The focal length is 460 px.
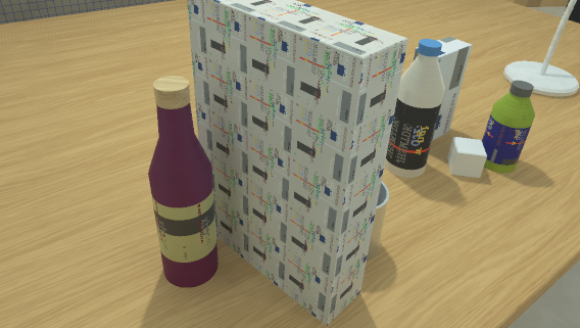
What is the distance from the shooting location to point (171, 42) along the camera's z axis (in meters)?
1.054

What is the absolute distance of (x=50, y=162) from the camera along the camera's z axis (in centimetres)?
67.7

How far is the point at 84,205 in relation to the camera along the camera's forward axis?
0.608 meters

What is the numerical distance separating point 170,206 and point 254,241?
0.362 ft

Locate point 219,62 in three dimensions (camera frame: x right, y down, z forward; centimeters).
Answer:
(-6.5, -9.3, 41.9)

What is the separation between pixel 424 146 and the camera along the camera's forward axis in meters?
0.650

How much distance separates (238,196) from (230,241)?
8.2cm

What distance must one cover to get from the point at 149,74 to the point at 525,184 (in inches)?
28.00

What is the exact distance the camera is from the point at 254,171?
0.452 m

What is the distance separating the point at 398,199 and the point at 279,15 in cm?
36.3

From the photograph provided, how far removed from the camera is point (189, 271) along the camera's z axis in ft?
1.628

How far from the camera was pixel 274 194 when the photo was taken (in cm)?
44.5

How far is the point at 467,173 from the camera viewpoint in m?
0.683

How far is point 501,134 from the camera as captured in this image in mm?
665

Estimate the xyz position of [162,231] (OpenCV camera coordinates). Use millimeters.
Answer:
(-126, 67, 469)

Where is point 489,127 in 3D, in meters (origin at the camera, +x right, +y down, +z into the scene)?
(0.304, -0.056, 0.682)
